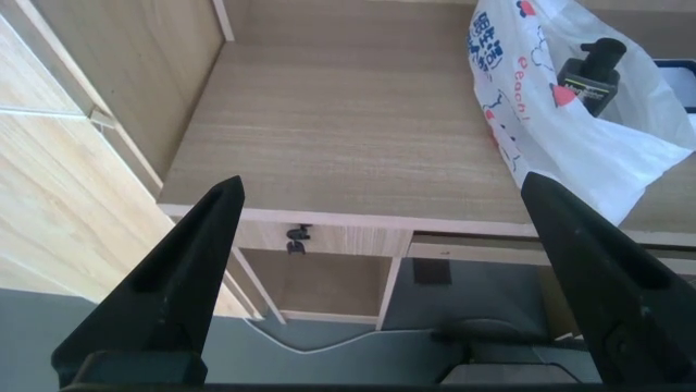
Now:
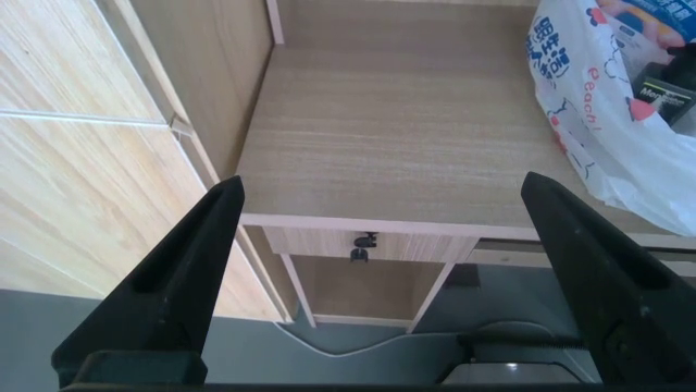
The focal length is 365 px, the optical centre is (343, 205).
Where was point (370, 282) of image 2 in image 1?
[338, 279]
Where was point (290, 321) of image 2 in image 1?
[260, 318]
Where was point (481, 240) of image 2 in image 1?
[415, 232]
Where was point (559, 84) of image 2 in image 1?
[494, 75]
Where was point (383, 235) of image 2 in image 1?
[318, 228]
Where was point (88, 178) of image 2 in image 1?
[23, 169]
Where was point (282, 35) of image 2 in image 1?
[231, 32]
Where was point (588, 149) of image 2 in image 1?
[518, 142]
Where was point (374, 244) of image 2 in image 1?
[307, 236]
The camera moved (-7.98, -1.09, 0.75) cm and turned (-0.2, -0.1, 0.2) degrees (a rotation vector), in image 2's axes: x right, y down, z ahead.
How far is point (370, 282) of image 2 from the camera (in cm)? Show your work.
Match in image 1: (338, 279)
Lens distortion: small
With the camera's turn undone = (338, 279) rotated by (0.2, 0.1, -0.2) degrees = (339, 278)
Shift in x = 339 - 370 = -31 px
Pixels from centre = 339 - 343 = -4 px
Depth = (focal length * move right - pixels from centre * move ahead) / shift = (365 * (-7.98) - (-4) * 0.75) / (-31) = (-2912.7 - (-3)) / (-31) = -2909.7 / (-31) = 93.9 cm
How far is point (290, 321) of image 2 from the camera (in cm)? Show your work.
Match in image 1: (260, 318)
Lens distortion: small
With the camera's turn undone = (260, 318) rotated by (0.2, 0.1, -0.2) degrees = (261, 317)
Shift in x = 261 - 290 = -29 px
Pixels from centre = 261 - 343 = -82 px
Depth = (focal length * move right - pixels from centre * move ahead) / shift = (365 * (-7.98) - (-82) * 0.75) / (-29) = (-2912.7 - (-61.5)) / (-29) = -2851.2 / (-29) = 98.3 cm
